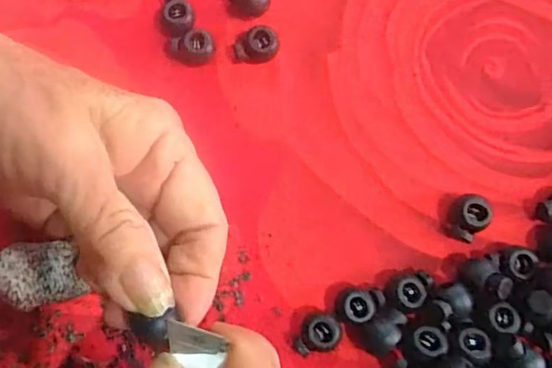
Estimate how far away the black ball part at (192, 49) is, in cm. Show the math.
Edge pixels: (168, 47), (215, 47)
Physical size ≈ 2.1 cm
Apparent size = 215 - 168 = 47 px
Focal length ≈ 530 px
Distance from the camera = focal length · physical size / apparent size = 530 · 2.1 / 47 = 23.7 cm
